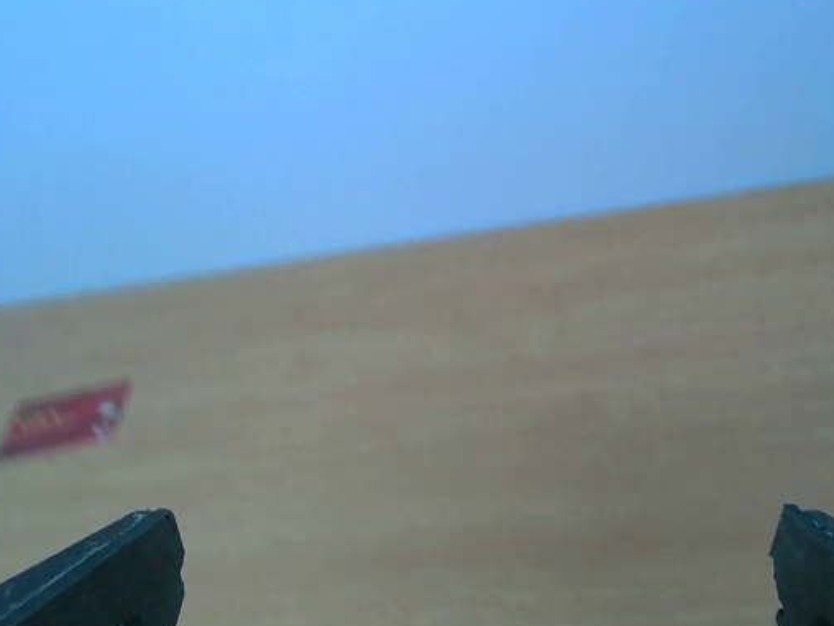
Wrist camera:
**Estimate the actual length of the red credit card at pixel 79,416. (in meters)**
At full length, the red credit card at pixel 79,416 measures close to 0.085 meters.

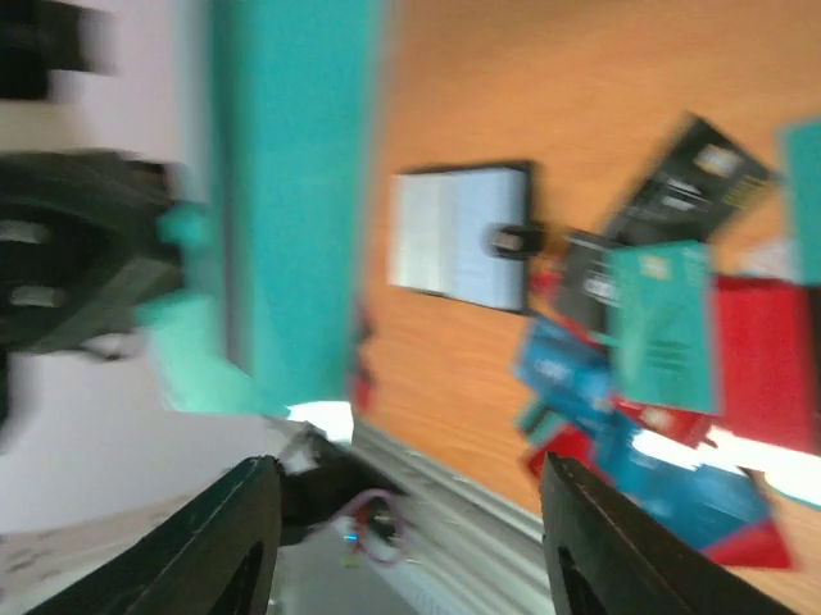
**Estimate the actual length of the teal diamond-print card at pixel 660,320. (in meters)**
At full length, the teal diamond-print card at pixel 660,320 measures close to 0.085 meters.

